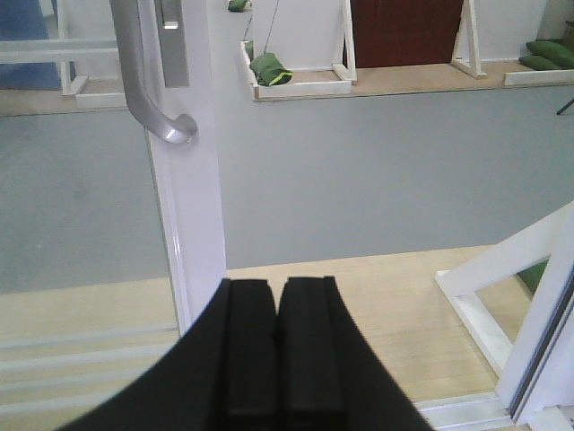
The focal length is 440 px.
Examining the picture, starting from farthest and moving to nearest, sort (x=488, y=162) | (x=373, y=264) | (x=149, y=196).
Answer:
(x=488, y=162) → (x=373, y=264) → (x=149, y=196)

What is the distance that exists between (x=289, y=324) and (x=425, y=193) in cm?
183.9

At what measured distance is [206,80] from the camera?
48.8cm

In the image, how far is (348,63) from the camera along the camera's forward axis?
2.990m

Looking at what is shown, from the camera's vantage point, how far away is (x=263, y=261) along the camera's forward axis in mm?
1451

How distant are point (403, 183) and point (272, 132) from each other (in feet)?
2.477

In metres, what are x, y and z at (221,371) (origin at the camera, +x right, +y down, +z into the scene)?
(-0.010, 0.031, 0.079)

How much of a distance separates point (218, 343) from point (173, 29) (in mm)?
432

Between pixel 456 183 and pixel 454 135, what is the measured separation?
0.504m

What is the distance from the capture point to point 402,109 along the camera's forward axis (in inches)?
101.30

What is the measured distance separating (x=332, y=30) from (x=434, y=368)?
2.529 m

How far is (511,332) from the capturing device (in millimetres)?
1194

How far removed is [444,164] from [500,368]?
44.32 inches

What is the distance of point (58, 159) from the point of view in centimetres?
54.1

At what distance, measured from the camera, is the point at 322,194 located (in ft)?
5.923

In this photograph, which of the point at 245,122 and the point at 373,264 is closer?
the point at 373,264

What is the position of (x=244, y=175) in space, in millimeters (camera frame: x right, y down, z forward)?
(-139, -90, 1928)

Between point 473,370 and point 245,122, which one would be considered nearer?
point 473,370

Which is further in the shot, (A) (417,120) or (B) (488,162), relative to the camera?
(A) (417,120)

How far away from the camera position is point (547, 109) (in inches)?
101.28

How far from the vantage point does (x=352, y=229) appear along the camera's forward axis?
63.37 inches

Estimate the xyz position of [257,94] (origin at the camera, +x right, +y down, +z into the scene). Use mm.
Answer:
(-112, -619, 2702)

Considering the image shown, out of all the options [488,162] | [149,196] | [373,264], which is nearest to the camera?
[149,196]
